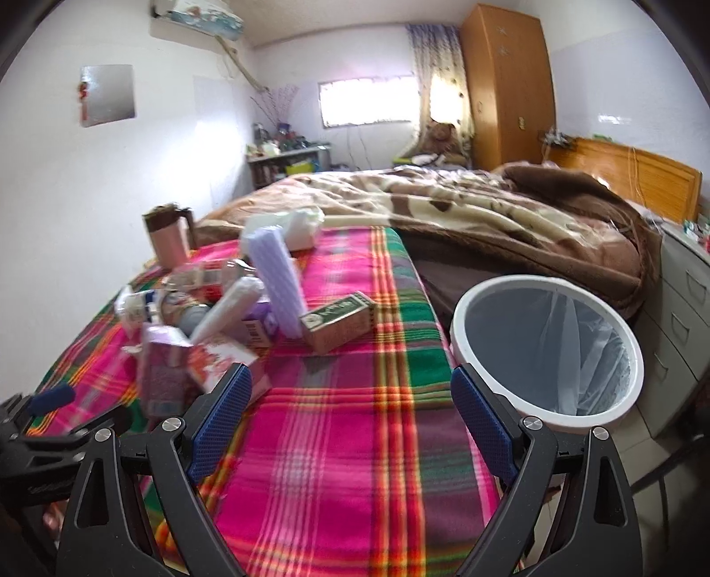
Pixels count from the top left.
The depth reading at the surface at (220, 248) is 21 inches.
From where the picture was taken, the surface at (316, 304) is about 13 inches away.
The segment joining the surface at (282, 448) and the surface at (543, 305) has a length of 14 inches.
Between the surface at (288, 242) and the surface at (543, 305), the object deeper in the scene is the surface at (288, 242).
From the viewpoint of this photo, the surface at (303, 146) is 90 inches away.
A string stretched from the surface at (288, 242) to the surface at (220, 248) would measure 8 inches.
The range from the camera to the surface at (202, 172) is 64 inches.
